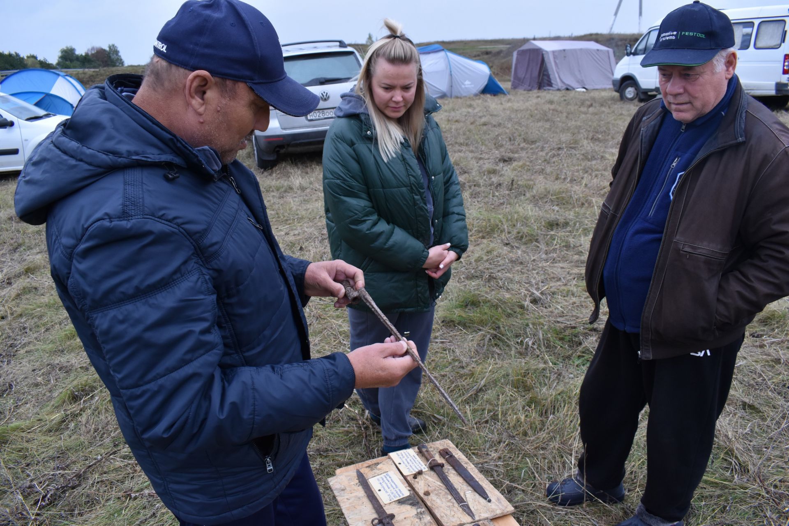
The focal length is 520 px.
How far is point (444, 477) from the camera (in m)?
2.070
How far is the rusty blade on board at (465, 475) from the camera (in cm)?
208.8
